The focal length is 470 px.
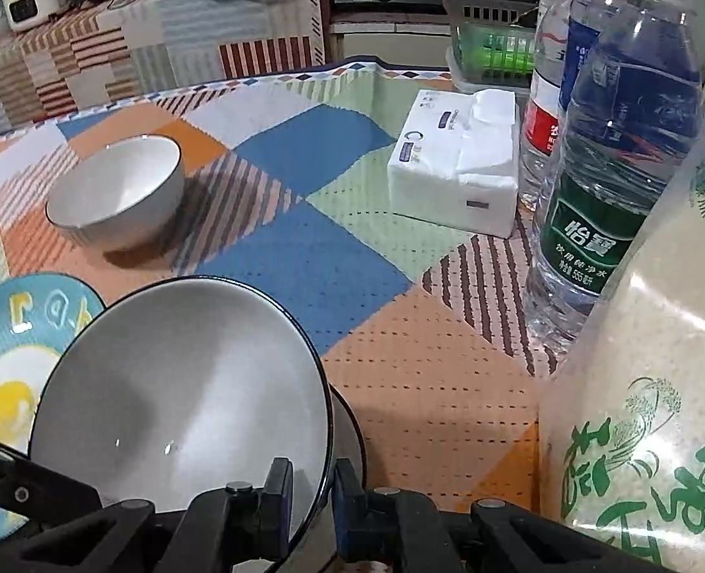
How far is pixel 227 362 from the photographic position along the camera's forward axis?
0.176 meters

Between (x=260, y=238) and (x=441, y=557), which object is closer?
(x=441, y=557)

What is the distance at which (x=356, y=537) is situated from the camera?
3.37 inches

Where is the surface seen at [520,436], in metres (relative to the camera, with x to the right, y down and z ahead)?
(0.097, 0.081, 0.250)

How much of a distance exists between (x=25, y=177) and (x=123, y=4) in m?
0.954

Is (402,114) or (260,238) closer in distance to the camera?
(260,238)

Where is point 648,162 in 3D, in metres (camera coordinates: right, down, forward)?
(0.138, -0.063, 0.188)

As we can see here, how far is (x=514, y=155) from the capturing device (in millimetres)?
333

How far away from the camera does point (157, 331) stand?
173 millimetres

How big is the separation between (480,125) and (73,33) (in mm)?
1355

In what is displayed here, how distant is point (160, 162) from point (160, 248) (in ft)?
0.269

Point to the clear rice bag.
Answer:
(686, 432)

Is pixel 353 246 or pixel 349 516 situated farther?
pixel 353 246

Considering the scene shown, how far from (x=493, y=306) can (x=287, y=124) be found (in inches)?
12.01

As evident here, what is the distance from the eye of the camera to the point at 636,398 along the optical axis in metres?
0.125

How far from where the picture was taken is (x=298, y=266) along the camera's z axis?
0.349m

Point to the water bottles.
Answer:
(616,157)

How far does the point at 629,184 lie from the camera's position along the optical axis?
0.639 ft

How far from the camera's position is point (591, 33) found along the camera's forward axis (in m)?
0.220

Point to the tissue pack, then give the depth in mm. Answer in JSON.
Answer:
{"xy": [456, 169], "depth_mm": 335}
